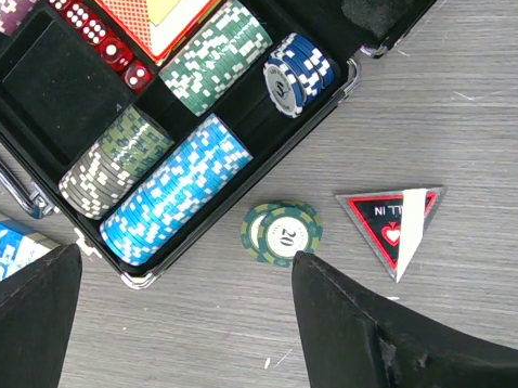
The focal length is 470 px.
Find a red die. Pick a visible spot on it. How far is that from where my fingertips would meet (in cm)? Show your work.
Where the fingertips would meet: at (182, 259), depth ~ 14.9 cm
Red die: at (114, 52), depth ~ 32.3 cm
Ahead = object depth - fingertip depth = 32.3 - 14.9 = 17.4 cm
Right of the fingertips ~ -5.1 cm
Down from the fingertips ~ -12.3 cm
Straight-line distance = sqrt(ahead**2 + right**2 + down**2) = sqrt(17.4**2 + (-5.1)**2 + (-12.3)**2) = 21.9 cm
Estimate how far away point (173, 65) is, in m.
0.297
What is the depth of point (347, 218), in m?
0.323
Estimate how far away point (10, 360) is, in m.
0.094
